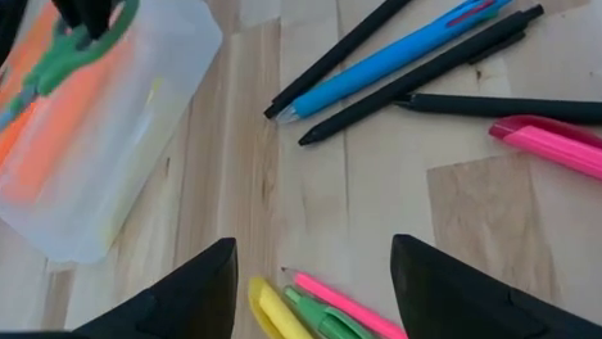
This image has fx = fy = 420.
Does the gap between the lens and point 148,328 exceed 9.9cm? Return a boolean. false
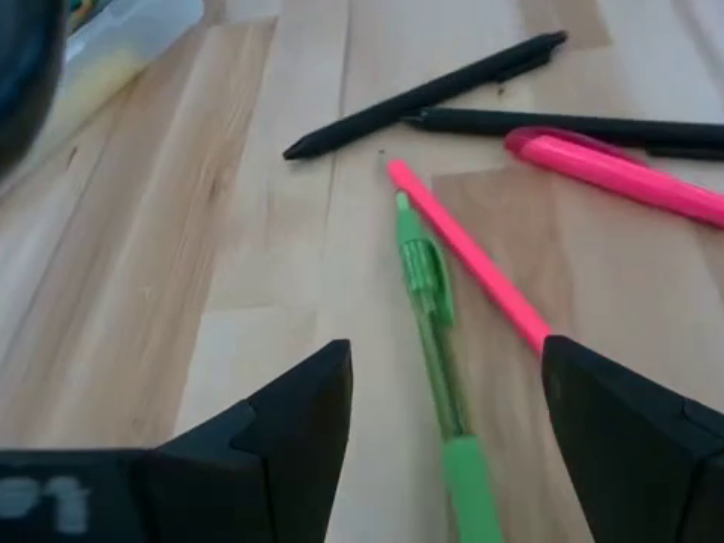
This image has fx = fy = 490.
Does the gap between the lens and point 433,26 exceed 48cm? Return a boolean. false
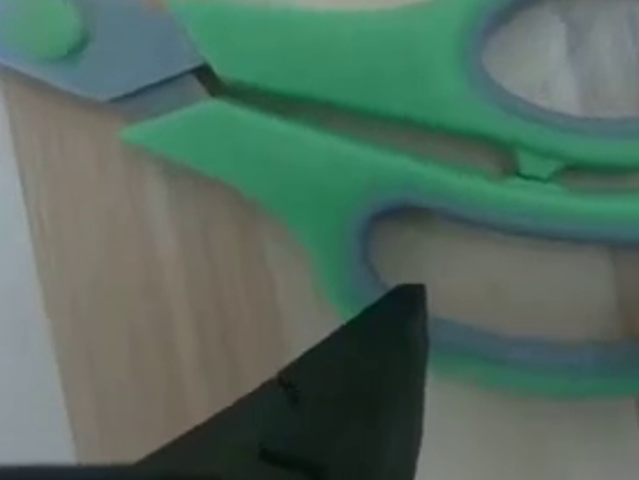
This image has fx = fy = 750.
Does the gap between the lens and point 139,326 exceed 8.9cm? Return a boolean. true
